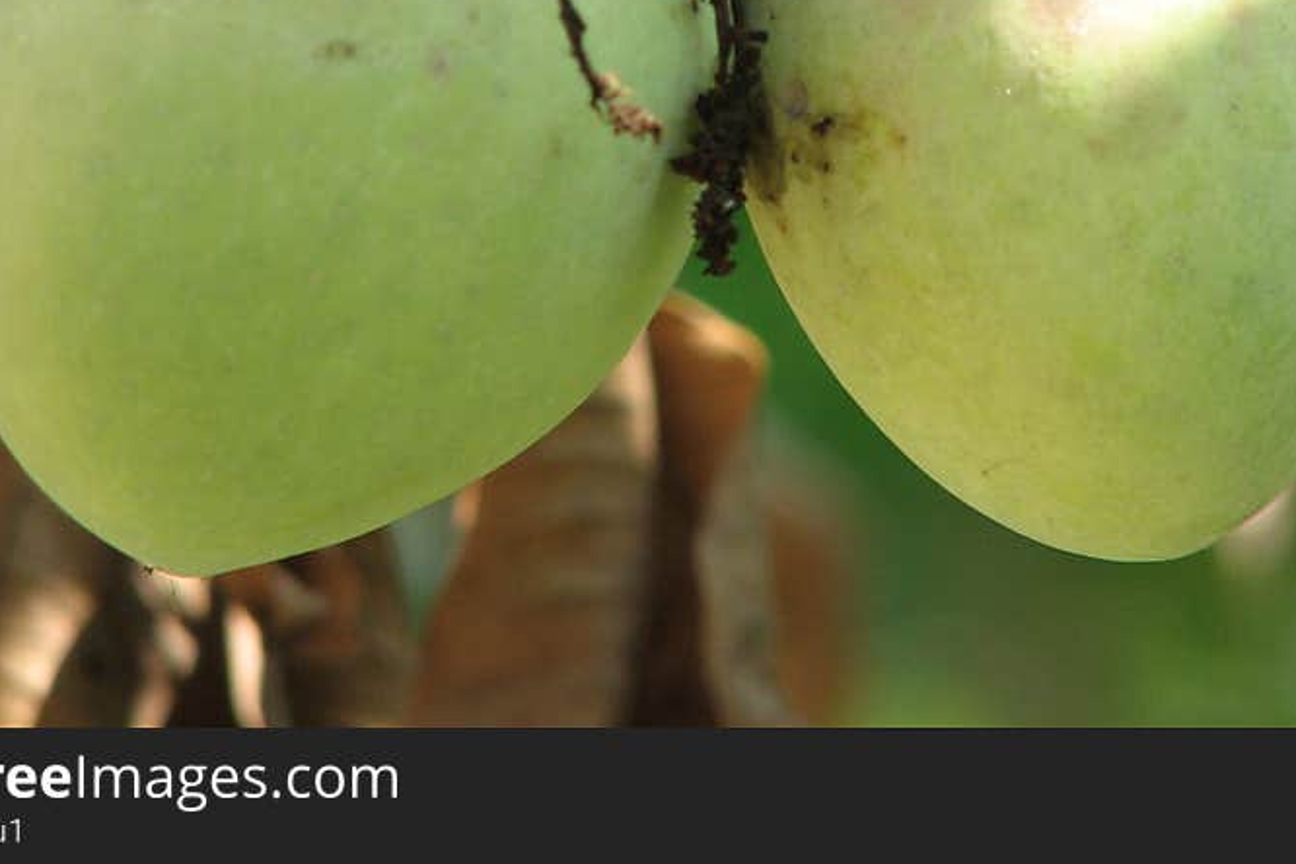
(1) What's the range from the camera to the mango with dark spots located at (1088, 106) in cm? Number only.
Solution: 39.5
